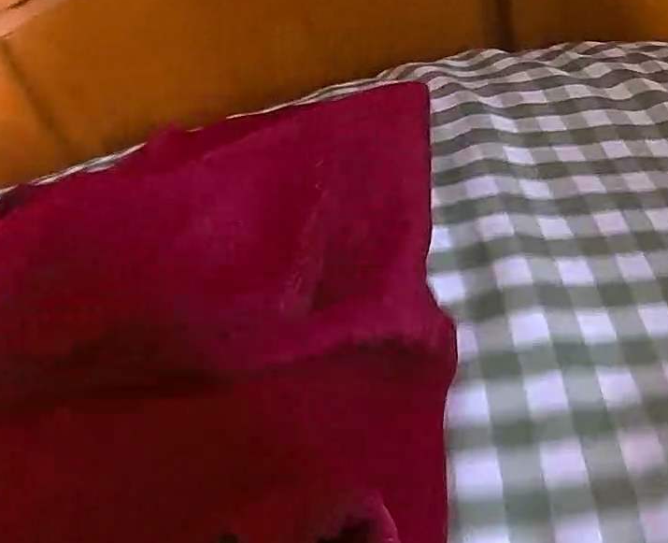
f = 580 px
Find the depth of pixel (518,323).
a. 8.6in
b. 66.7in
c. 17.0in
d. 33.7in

a

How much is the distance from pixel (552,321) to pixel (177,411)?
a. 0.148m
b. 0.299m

a

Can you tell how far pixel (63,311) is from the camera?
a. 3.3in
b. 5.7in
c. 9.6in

c

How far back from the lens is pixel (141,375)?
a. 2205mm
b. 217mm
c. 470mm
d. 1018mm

b

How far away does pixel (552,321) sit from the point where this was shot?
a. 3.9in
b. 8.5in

b

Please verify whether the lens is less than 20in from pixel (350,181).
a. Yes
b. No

a

